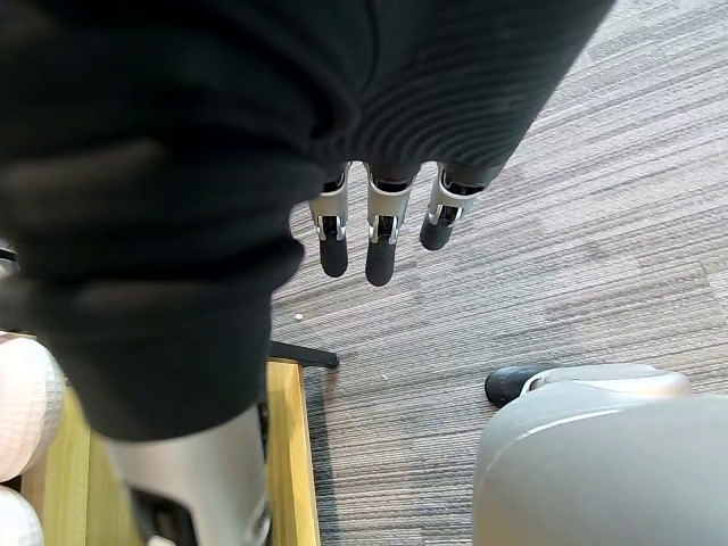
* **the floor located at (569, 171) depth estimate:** 54.4 cm
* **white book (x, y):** White book not visible
